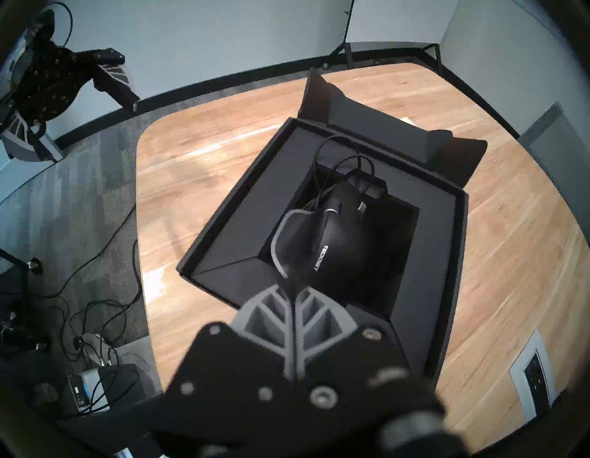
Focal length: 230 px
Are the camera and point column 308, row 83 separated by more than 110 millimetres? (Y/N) Y
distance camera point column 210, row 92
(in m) 1.684 metres
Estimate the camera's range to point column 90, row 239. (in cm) 109.0 centimetres
